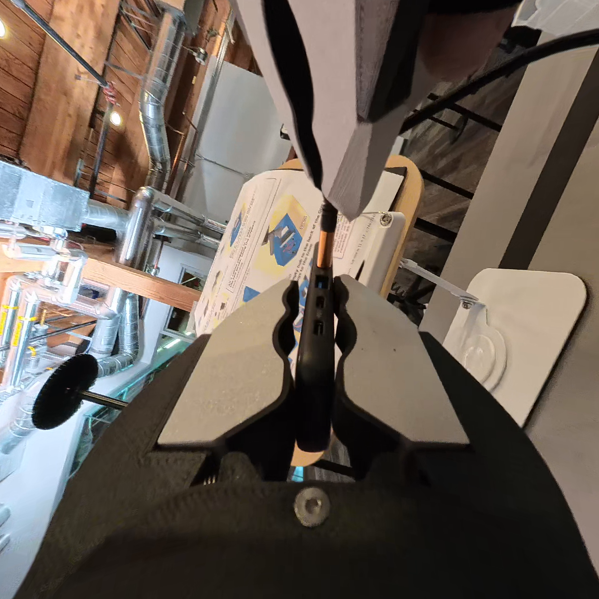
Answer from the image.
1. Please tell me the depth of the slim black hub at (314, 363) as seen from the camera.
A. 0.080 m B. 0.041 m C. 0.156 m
A
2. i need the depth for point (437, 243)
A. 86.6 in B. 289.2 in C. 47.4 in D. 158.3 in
A
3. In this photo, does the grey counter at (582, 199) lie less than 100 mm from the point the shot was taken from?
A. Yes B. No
B
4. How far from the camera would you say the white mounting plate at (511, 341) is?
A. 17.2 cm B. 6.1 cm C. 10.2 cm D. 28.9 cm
D
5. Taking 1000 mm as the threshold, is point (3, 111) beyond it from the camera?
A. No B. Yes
B
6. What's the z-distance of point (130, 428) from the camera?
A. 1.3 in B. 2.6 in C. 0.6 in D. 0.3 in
B
